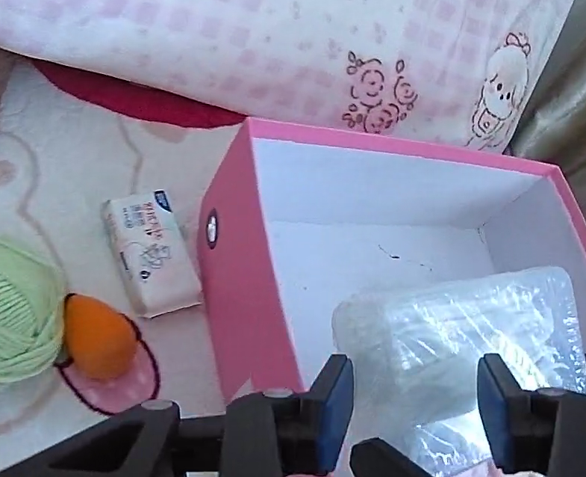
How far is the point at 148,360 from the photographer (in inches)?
13.10

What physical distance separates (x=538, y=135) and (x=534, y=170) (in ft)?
1.157

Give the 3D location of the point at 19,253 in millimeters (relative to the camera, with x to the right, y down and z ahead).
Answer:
(-148, 8, 272)

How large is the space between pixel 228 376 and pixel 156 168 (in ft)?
0.536

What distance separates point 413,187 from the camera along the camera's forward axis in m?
0.419

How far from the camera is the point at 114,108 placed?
406 mm

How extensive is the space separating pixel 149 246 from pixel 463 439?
10.02 inches

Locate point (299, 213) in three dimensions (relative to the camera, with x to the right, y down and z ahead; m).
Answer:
(0.005, -0.019, 0.421)

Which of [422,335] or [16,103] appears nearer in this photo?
[422,335]

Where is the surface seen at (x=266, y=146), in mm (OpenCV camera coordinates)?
(-17, -56, 336)

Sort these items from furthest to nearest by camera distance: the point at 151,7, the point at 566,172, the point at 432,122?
the point at 566,172 → the point at 432,122 → the point at 151,7

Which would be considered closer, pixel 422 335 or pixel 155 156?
pixel 422 335

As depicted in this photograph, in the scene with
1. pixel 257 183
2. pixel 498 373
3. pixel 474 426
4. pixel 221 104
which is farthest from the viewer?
pixel 221 104

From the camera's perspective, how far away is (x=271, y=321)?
267 millimetres

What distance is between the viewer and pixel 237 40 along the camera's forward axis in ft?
1.300

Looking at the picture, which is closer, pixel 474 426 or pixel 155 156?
pixel 474 426

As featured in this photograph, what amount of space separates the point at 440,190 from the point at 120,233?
24.7 cm

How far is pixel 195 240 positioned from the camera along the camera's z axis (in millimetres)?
390

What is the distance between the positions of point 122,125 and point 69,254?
0.111m

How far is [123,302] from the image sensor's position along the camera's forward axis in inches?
13.59

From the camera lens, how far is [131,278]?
33.9 cm

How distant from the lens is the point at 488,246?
0.510m

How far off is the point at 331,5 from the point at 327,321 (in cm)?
24.8
